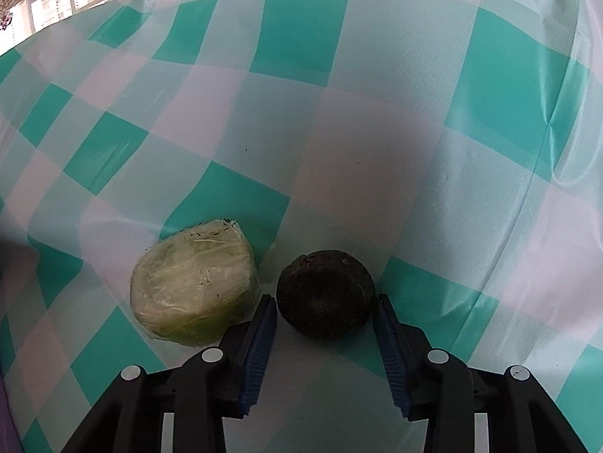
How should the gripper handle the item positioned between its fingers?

It should close its fingers slowly on both sides and apply only gentle pressure.

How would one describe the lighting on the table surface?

Rather dim and uneven

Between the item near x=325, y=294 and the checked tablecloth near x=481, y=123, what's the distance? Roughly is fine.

It's about 9 centimetres.

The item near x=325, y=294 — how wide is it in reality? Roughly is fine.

I'd say 4 centimetres.

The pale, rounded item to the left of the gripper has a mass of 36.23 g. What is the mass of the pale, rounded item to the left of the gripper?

The mass of the pale, rounded item is 36.23 g.

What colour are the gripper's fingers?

The gripper's fingers are black.

